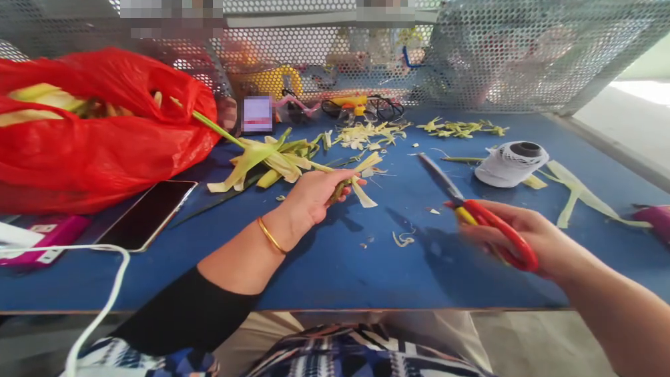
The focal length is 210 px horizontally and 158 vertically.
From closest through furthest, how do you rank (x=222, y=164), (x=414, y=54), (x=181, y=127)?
(x=181, y=127) < (x=222, y=164) < (x=414, y=54)

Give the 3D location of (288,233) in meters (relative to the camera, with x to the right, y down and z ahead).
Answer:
(-0.053, 0.067, 0.239)

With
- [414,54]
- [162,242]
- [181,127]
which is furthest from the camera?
[414,54]

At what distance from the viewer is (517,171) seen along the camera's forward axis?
329 mm

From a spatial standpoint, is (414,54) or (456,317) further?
(414,54)

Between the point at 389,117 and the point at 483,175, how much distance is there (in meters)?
0.323

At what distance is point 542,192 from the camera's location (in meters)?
0.361

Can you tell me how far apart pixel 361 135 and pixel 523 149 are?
0.302 metres

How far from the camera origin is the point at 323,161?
445 mm

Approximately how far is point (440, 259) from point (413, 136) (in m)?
0.365

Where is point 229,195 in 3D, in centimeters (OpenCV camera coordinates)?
(-18.7, 1.6, 37.9)

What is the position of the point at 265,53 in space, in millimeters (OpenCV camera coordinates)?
(-310, -795, 941)

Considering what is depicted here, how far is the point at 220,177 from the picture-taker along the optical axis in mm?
436

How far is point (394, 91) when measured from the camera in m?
0.582

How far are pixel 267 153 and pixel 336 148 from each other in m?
0.150

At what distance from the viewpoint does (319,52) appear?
0.939 meters

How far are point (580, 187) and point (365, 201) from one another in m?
0.388

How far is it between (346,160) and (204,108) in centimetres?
29.6

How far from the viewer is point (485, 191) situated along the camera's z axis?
14.73 inches

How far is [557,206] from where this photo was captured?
339 mm

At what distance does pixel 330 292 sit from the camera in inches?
10.26

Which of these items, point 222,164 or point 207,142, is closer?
point 207,142
